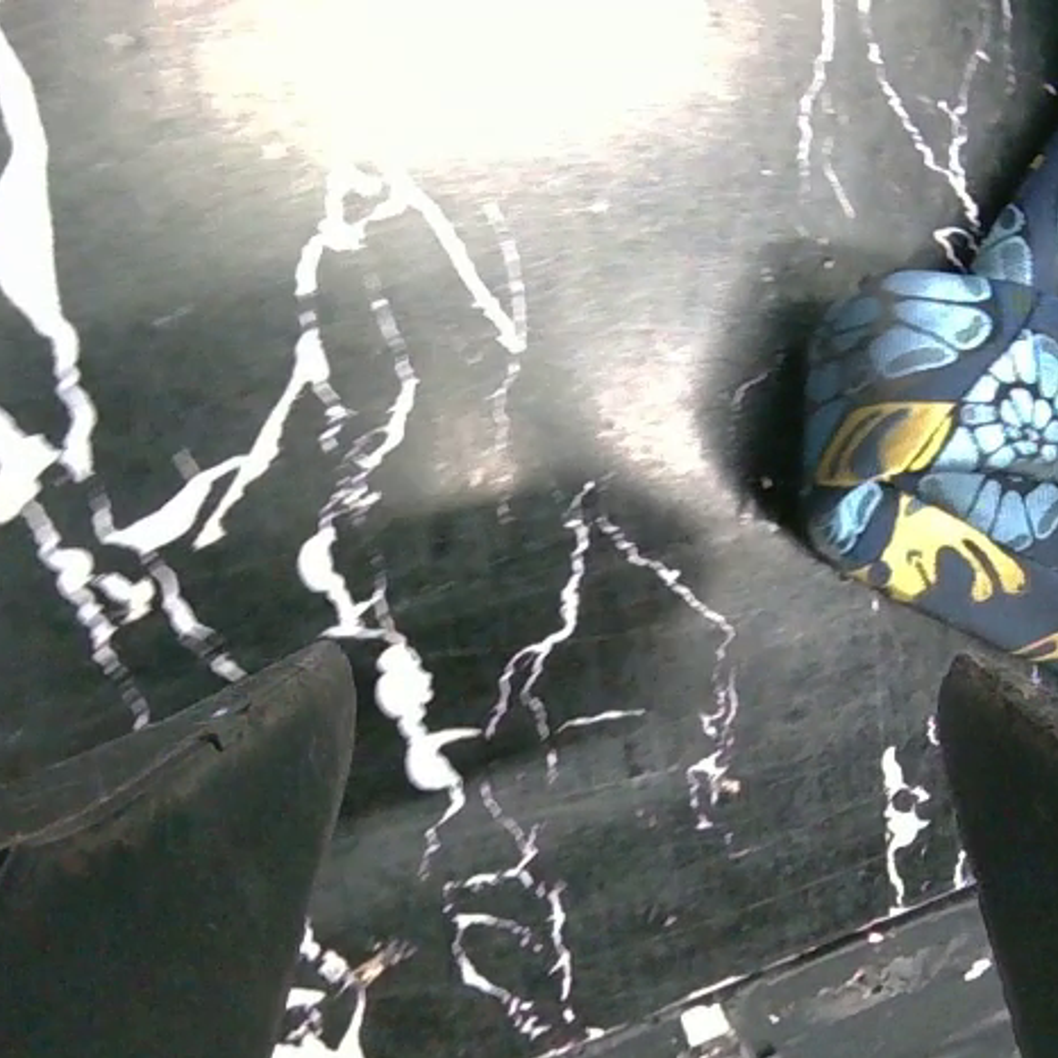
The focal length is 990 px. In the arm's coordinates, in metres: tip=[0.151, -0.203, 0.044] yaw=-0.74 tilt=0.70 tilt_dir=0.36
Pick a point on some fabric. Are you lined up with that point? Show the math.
Fabric: pixel (1020, 466)
Going straight down, the gripper lands at: (582, 609)
Gap right in the image: about 0.072 m
Gap up in the image: about 0.026 m
Image right, in the arm's axes = (cos(yaw), sin(yaw)) = (cos(-0.74), sin(-0.74)) = (0.738, -0.674)
Image up, in the arm's axes = (-sin(yaw), cos(yaw)) = (0.674, 0.738)
Move = gap right * image right + gap up * image up = 0.072 * (0.738, -0.674) + 0.026 * (0.674, 0.738) = (0.071, -0.029) m
New position = tip + move = (0.151, -0.203) + (0.071, -0.029) = (0.222, -0.232) m
Length of the move = sqrt(0.071^2 + (-0.029)^2) = 0.077 m
Lined up (within 0.02 m)? 0.077 >= 0.02, so no
